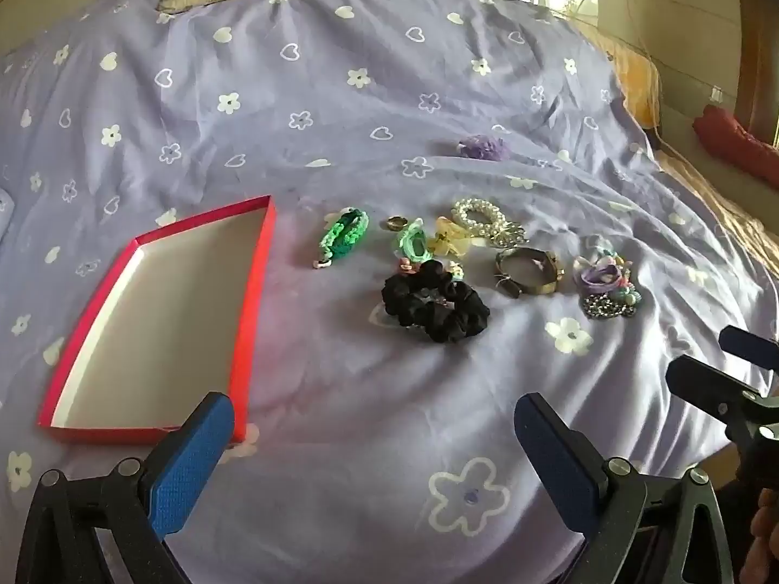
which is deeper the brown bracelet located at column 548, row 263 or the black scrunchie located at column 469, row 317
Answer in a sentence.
The brown bracelet sits farther back.
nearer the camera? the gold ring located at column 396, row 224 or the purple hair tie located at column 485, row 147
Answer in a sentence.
The gold ring is closer.
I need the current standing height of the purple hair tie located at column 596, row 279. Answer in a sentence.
It's 16 millimetres tall.
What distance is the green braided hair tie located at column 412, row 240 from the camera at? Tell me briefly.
Maybe 310 millimetres.
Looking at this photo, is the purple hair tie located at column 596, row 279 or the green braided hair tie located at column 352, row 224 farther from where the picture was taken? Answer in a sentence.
The green braided hair tie sits farther back.
